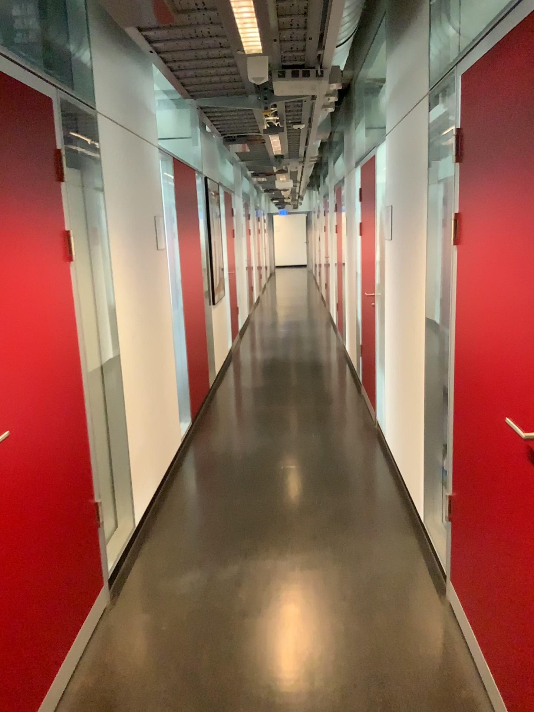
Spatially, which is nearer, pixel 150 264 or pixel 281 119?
pixel 150 264

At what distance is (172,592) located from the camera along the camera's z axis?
8.81 ft

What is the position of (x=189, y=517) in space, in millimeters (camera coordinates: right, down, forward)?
(-436, 962, 3385)

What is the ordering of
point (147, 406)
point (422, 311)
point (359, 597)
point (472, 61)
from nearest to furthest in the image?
1. point (472, 61)
2. point (359, 597)
3. point (422, 311)
4. point (147, 406)

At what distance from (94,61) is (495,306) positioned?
6.84ft

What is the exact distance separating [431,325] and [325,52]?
131cm

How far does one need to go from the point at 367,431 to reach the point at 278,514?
4.93ft

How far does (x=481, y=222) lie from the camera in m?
1.89

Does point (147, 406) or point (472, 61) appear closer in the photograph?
point (472, 61)

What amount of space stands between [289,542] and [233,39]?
2.33 meters

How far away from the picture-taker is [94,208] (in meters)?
2.71

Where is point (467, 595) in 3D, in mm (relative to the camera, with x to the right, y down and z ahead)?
(729, 895, 2156)

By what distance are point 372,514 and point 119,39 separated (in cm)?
288

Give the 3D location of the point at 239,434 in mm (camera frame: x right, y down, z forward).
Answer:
(-217, 698, 4848)

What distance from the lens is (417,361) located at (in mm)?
3197

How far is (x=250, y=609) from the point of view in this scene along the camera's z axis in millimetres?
2547

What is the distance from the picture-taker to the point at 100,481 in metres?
2.71

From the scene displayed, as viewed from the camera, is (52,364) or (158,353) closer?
(52,364)

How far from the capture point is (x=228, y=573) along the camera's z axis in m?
2.82

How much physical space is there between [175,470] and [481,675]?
245cm

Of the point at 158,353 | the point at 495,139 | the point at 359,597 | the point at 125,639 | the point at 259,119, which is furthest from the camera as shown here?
the point at 259,119

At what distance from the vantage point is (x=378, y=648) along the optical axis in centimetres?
229

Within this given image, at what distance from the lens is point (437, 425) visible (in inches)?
104
